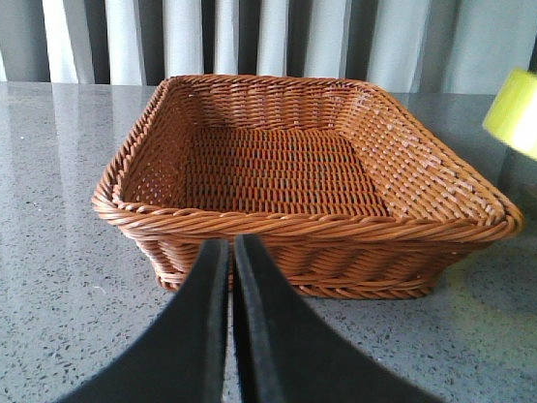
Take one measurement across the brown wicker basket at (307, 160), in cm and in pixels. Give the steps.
Real span ≈ 24.1 cm
Opposite edges: (102, 177), (505, 196)
Span in the image = √((505 - 102)² + (196 - 177)²) = 403 px
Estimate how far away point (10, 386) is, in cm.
22.9
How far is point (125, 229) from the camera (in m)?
0.248
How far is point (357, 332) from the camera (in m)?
0.266
